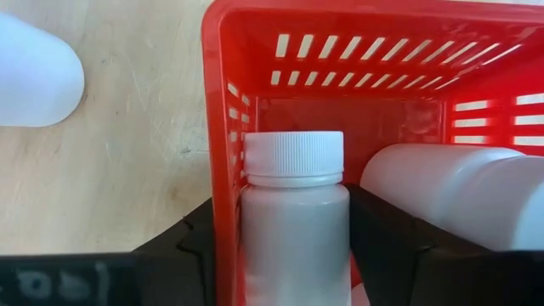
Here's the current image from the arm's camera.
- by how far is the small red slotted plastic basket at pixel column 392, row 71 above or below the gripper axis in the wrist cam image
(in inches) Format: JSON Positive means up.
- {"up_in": 1.9}
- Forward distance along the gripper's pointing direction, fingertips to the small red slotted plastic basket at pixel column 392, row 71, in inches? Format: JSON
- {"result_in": 0.3}
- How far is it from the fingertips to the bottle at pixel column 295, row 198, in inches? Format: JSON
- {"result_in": 1.2}
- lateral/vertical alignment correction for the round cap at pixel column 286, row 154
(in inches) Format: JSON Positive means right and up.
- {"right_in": -0.2, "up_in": 1.0}
